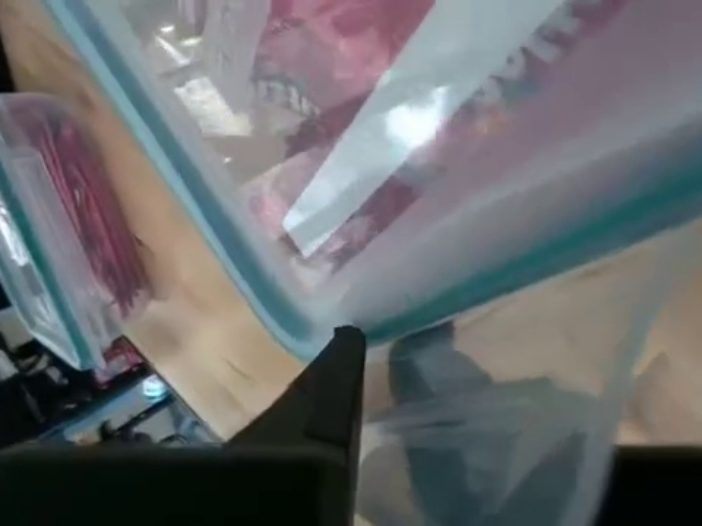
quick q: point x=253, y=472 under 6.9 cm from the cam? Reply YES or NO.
YES
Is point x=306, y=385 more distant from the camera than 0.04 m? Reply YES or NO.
YES
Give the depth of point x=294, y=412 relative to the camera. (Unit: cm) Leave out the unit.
6.4
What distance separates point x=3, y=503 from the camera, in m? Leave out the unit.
0.034
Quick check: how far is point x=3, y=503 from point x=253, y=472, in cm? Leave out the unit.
1.9
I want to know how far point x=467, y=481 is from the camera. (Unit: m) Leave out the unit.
0.065
